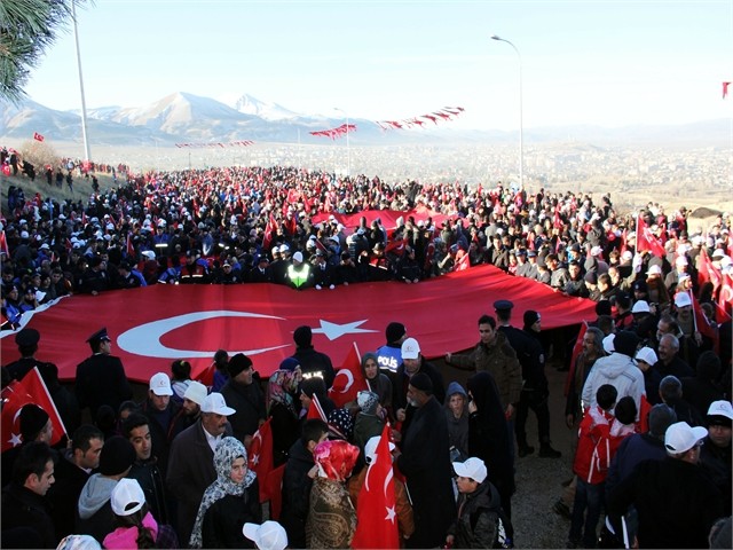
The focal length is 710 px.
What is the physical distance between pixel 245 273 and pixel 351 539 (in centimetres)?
837

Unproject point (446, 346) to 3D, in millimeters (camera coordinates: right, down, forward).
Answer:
(919, 826, 8172)

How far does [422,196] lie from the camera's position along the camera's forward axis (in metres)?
28.6

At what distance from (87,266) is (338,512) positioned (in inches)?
383

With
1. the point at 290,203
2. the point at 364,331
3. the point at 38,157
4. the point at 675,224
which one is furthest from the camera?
the point at 38,157

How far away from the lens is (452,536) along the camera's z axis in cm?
414

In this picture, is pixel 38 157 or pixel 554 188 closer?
pixel 38 157

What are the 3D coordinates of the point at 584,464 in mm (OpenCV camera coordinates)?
(1610, 1398, 5223)

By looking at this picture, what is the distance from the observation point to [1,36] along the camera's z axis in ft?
31.0

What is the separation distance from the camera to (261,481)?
210 inches

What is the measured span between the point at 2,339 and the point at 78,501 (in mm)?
4671

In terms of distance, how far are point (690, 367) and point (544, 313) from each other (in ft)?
9.18

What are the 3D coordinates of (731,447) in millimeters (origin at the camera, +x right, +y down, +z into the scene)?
(2383, 1126, 4625)

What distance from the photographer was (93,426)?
15.1 feet

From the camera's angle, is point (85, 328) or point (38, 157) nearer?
point (85, 328)

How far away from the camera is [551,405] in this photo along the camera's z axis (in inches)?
324

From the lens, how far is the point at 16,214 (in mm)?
21875

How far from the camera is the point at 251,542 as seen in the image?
12.5 ft

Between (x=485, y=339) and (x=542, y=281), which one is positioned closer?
(x=485, y=339)

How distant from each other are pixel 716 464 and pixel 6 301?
8866 mm

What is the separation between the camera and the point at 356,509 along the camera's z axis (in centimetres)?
421

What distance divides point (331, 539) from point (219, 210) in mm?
22154

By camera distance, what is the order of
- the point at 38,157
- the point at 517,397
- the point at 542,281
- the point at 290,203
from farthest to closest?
the point at 38,157, the point at 290,203, the point at 542,281, the point at 517,397
